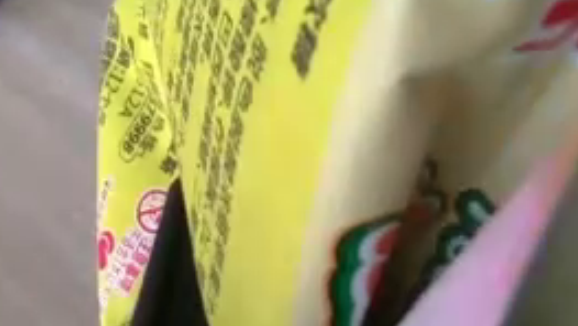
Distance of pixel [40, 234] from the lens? 0.327 meters.
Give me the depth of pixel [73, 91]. 0.350 meters.
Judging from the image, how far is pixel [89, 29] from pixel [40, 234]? 0.108 meters.
